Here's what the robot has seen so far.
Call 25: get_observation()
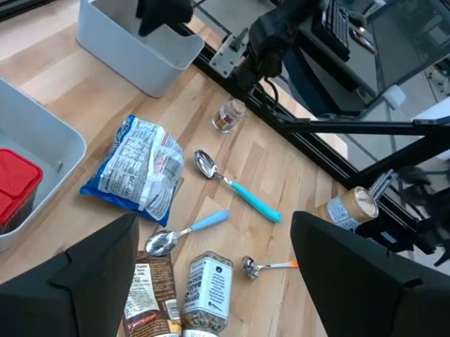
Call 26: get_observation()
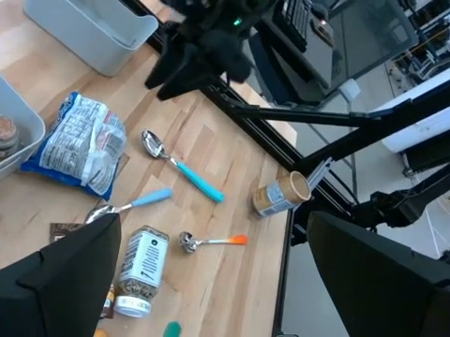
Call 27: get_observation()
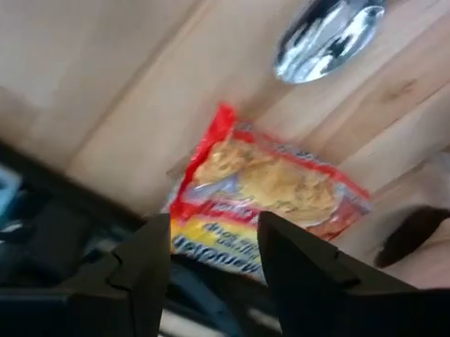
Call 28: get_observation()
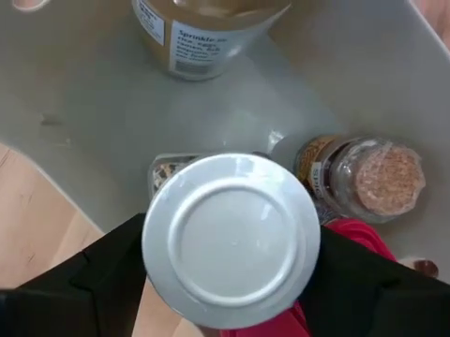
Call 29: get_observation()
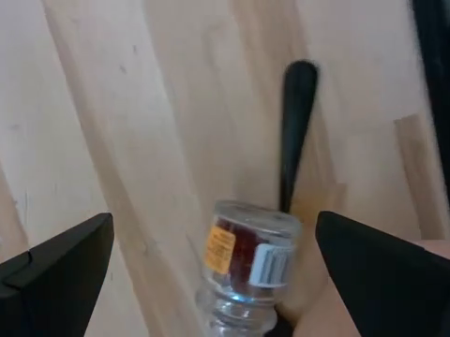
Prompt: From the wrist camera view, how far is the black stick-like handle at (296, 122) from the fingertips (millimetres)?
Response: 85 millimetres.

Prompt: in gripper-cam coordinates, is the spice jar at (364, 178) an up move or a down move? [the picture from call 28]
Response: Up.

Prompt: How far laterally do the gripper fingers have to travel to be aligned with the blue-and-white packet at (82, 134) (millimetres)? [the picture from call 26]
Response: Left by 151 millimetres.

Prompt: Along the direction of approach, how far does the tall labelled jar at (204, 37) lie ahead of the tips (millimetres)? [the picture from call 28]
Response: 13 millimetres.

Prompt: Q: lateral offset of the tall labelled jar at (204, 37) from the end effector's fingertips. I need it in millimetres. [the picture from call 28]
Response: Left by 5 millimetres.

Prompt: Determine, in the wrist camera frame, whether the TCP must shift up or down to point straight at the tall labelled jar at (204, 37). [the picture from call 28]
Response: Up.

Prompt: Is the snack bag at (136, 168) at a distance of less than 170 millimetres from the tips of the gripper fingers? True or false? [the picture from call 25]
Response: False.

